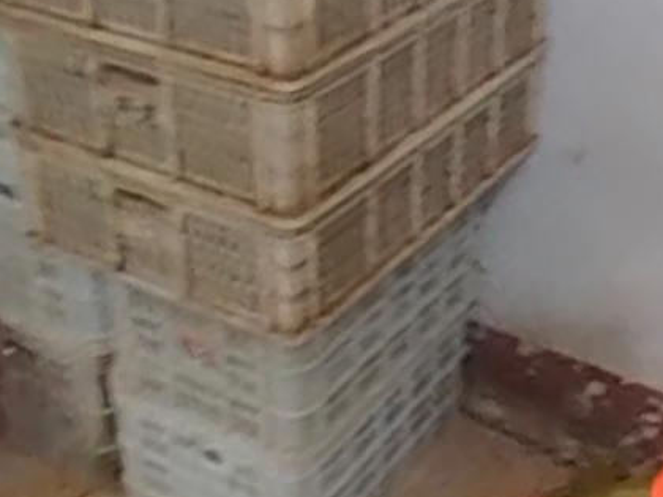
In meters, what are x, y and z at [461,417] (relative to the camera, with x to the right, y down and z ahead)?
(0.233, 0.302, 2.039)

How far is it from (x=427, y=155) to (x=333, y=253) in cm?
22.5

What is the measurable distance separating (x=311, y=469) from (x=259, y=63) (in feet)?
2.32

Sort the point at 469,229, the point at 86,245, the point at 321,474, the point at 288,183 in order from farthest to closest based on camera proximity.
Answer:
the point at 469,229
the point at 321,474
the point at 86,245
the point at 288,183

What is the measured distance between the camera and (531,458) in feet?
6.82

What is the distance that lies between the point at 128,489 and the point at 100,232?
0.51 meters

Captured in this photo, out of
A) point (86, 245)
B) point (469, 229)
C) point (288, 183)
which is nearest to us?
point (288, 183)

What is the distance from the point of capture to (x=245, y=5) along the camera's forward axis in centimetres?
111.9

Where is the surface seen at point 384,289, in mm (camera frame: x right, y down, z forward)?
(77, 60, 1663)

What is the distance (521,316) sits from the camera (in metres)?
2.04

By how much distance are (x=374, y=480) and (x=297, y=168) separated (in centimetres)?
78.2

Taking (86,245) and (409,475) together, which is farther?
(409,475)

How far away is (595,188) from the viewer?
1802 mm

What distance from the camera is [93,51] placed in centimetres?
129.1

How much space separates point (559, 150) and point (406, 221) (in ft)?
1.28

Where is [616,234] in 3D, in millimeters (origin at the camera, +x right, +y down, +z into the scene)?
(464, -23, 1830)

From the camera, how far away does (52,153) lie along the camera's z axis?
1393 mm

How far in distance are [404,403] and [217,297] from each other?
0.60 meters

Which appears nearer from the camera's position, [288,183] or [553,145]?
[288,183]

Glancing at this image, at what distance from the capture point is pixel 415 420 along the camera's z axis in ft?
6.34

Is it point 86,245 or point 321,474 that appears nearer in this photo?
point 86,245

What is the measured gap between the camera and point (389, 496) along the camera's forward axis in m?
1.90

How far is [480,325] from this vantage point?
2022mm
